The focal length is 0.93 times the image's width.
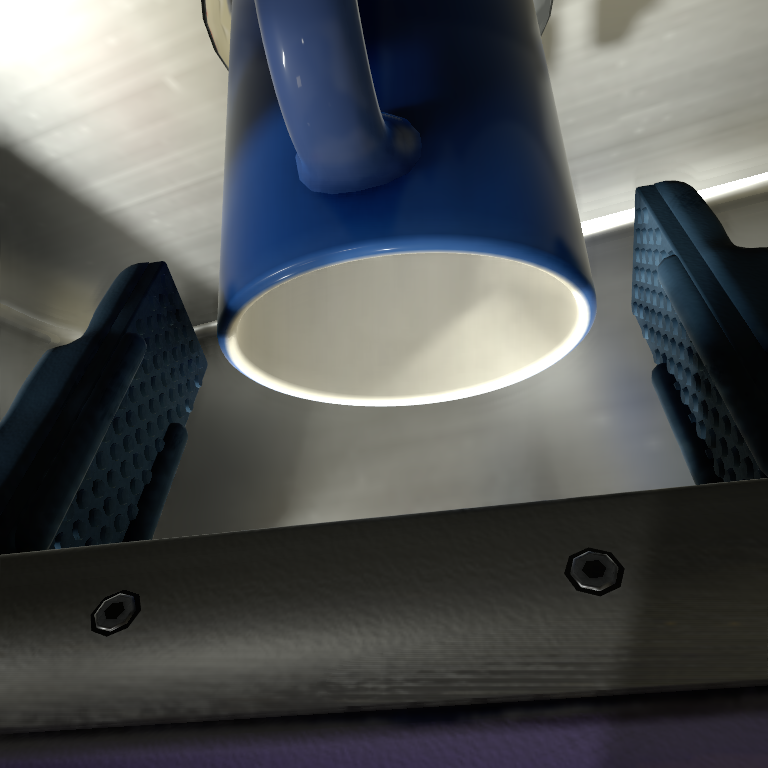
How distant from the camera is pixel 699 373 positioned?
0.111 metres

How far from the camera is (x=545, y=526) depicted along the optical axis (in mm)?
65

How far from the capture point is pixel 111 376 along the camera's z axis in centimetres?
11.9

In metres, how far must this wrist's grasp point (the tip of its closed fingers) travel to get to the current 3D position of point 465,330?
0.042

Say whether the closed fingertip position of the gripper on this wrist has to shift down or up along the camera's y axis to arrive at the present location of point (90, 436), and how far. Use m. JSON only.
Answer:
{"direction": "down", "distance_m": 0.029}

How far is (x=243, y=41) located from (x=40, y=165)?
0.378ft

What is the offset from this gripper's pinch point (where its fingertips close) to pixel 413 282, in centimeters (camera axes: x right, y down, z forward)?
(0.5, -0.7, 4.7)

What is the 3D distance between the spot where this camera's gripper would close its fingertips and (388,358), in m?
0.042

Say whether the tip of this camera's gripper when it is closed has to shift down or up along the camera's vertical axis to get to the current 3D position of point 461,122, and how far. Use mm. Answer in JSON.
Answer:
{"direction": "up", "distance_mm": 25}

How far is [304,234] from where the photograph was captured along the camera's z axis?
0.122 metres

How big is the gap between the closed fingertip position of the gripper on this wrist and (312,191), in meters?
0.034

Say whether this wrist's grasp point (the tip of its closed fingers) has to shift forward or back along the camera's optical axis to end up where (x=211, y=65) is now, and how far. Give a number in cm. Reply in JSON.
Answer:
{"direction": "forward", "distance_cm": 4.9}

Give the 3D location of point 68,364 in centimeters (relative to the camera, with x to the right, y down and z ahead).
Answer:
(-5.3, -0.3, 12.1)

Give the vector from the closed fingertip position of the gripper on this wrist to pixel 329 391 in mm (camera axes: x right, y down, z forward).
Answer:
(-18, 23, 30)

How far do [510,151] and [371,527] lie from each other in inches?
3.38

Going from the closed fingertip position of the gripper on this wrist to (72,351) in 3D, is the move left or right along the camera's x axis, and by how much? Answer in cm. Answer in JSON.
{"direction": "left", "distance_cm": 5.8}

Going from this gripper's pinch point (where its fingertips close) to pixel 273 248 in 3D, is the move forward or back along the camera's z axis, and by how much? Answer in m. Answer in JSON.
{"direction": "back", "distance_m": 0.027}

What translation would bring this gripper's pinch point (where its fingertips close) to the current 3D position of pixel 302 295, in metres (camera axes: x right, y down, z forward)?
(-0.025, -0.002, 0.034)

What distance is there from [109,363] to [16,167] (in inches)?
5.98

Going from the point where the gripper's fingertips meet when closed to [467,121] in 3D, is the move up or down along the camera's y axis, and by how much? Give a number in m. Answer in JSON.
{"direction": "up", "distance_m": 0.026}
